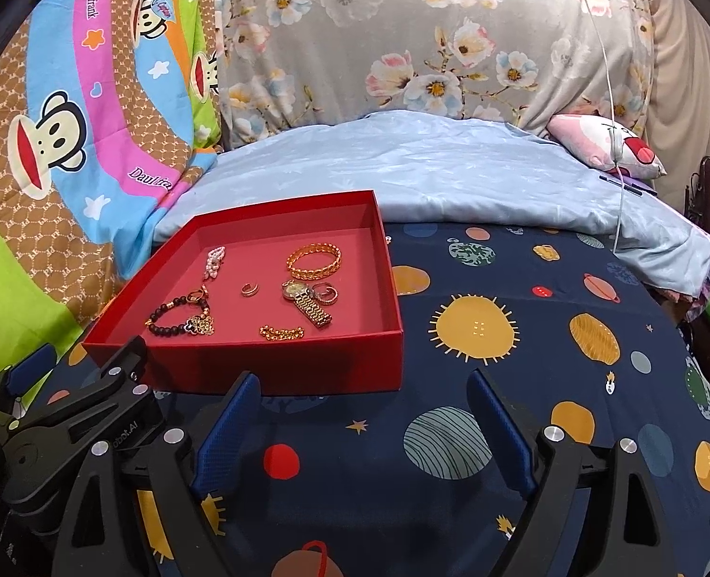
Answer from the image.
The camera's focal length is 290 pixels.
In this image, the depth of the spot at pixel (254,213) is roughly 34.4 cm.
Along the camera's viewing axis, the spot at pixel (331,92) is 91.3 cm out.
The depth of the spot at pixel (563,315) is 20.3 cm.
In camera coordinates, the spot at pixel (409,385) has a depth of 17.0 cm.
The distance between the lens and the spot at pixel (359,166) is 50.3 cm.
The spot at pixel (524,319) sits 20.5 cm from the camera.
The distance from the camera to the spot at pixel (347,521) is 10.6 cm.
